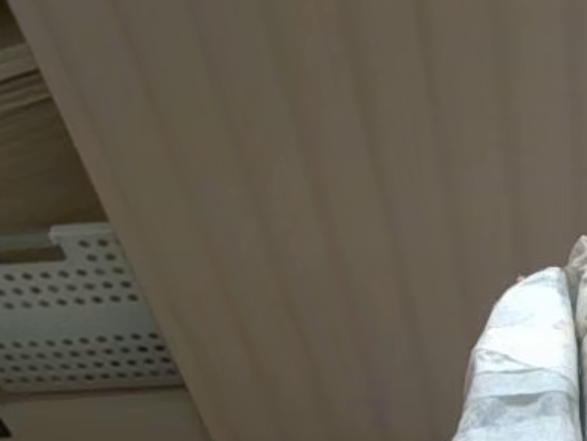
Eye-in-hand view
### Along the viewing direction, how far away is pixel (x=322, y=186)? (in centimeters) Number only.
69.4

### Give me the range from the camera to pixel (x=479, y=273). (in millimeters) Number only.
722

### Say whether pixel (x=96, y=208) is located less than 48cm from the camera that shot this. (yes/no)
no

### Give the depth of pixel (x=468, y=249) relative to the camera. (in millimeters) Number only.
709

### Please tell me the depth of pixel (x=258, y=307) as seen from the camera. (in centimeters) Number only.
77.5

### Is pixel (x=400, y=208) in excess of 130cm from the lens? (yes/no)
no

